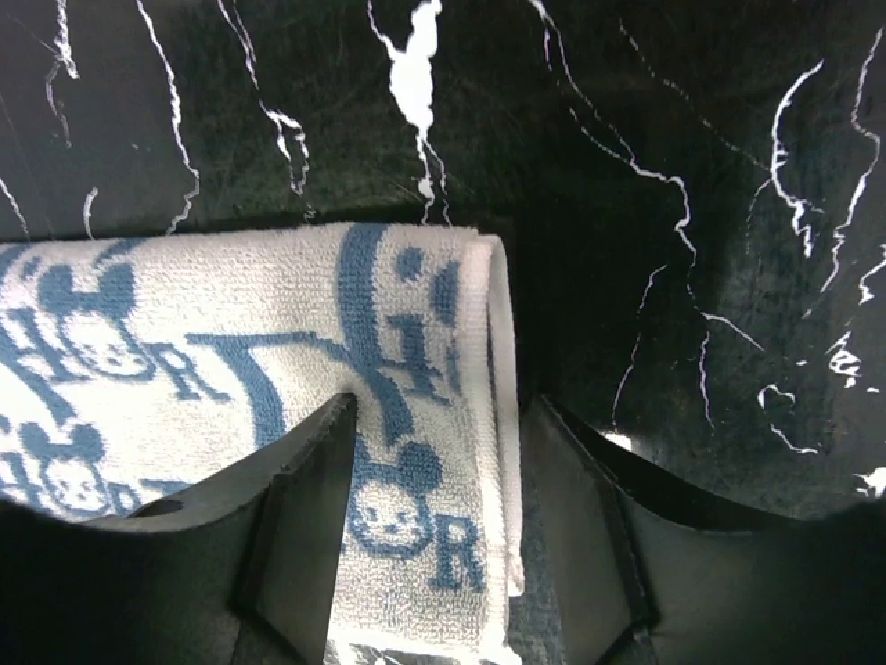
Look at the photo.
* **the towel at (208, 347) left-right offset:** 0.06 metres left
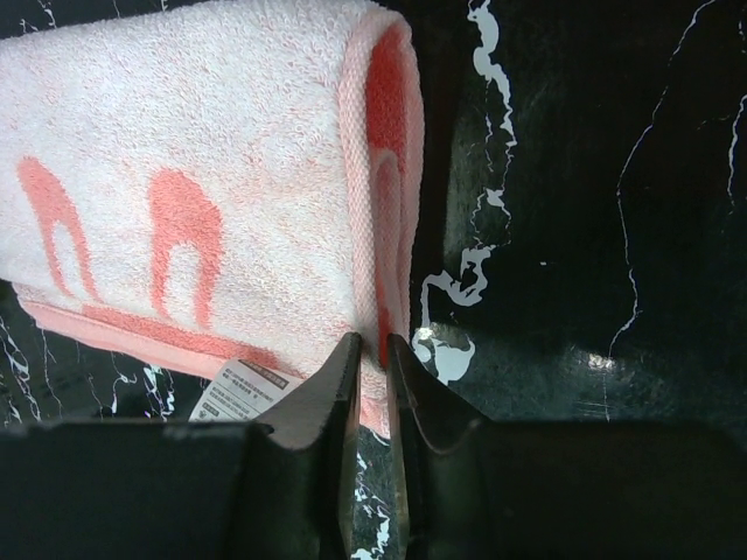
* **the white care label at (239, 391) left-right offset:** 0.05 metres left
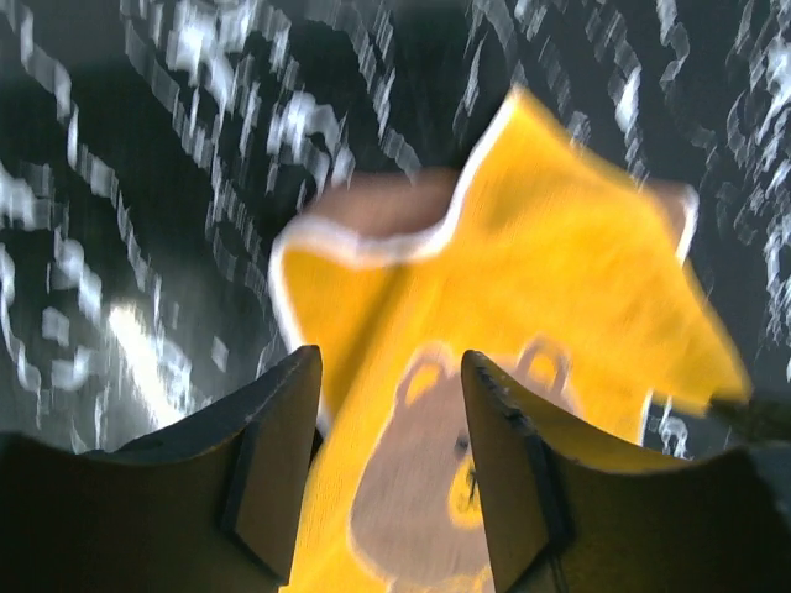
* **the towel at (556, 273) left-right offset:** 0.09 metres right
